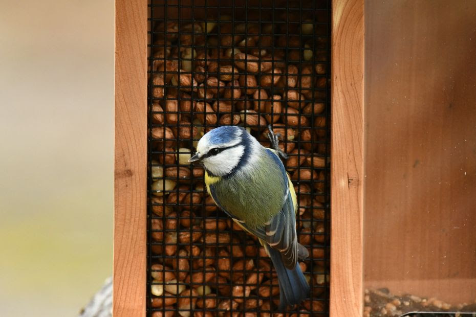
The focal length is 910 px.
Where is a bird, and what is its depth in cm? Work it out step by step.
Location: (256, 199)
Edge pixels: (219, 127), (305, 297)
Apparent size = sqrt((305 - 219)^2 + (297 - 127)^2) = 191 px
True size: about 11.0 cm
Distance from the camera = focal length * true size / apparent size = 910 * 11.0 / 191 = 52.4 cm
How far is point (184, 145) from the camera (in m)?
0.542
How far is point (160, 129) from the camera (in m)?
0.538
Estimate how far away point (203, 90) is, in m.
0.538
